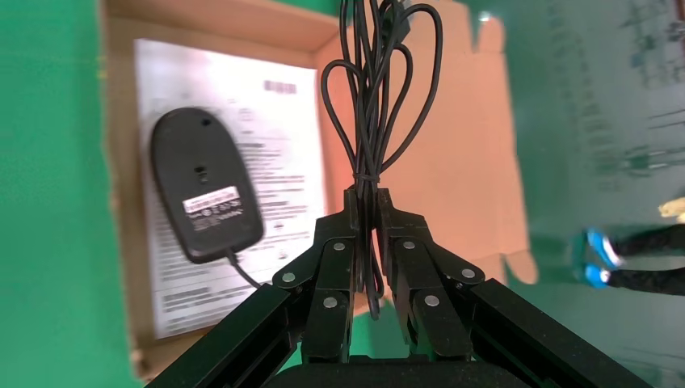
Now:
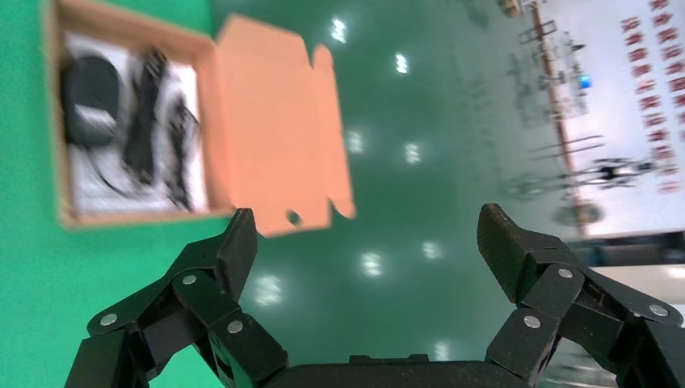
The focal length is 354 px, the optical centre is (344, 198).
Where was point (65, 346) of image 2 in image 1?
out of view
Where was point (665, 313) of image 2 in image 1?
on the gripper
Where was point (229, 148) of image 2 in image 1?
hidden
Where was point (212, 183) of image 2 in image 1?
hidden
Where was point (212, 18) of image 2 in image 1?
out of view
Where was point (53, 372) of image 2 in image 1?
out of view
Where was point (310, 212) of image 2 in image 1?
hidden
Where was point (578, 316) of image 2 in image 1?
on the gripper
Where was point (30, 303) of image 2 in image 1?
out of view
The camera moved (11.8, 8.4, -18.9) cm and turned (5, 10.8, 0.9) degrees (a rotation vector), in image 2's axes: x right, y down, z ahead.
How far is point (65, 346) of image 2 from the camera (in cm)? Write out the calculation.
In image 1: out of view, so can't triangulate
Depth by eye ≈ 35.6 cm
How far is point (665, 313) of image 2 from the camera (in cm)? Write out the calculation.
In image 1: it moves with the camera, so can't triangulate
Depth by eye ≈ 8.6 cm
